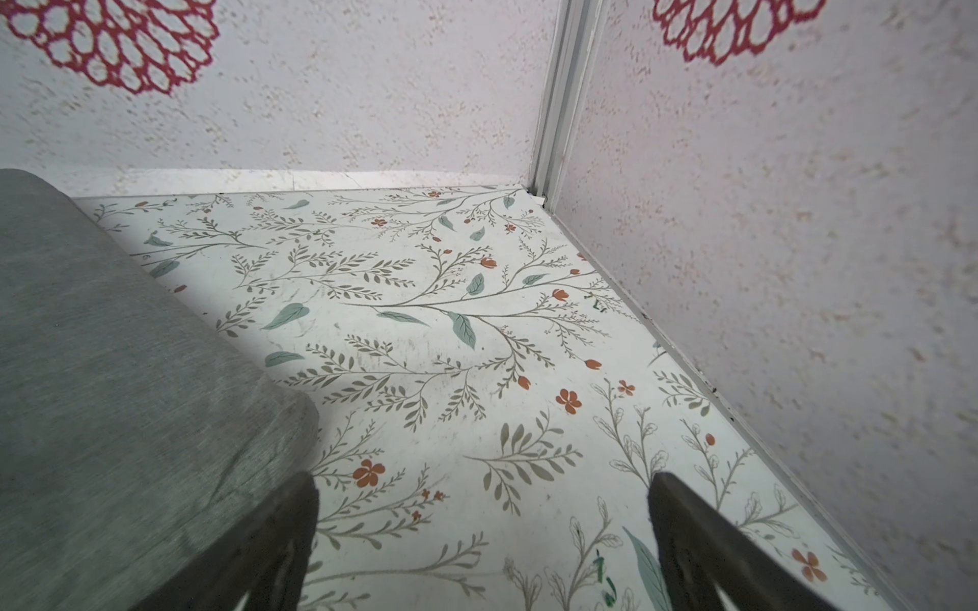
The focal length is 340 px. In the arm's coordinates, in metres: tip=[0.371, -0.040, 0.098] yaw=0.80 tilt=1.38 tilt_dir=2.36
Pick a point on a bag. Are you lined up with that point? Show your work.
Bag: at (106, 369)
Where the gripper would land if lowered straight down: (469, 597)
Offset right in the picture ≈ -0.181 m
Offset up in the picture ≈ 0.064 m
Picture right, in the arm's axes = (cos(yaw), sin(yaw)) = (cos(0.80), sin(0.80)) = (0.697, 0.717)
Picture up, in the arm's axes = (-sin(yaw), cos(yaw)) = (-0.717, 0.697)
Move = offset right × picture right + offset up × picture up = -0.181 × (0.697, 0.717) + 0.064 × (-0.717, 0.697) = (-0.172, -0.085) m
Goal = tip + move = (0.371, -0.040) + (-0.172, -0.085) = (0.199, -0.125) m
Length of the move = √((-0.172)² + (-0.085)²) = 0.192 m
Lined up (within 0.02 m)? 0.192 ≥ 0.02, so no
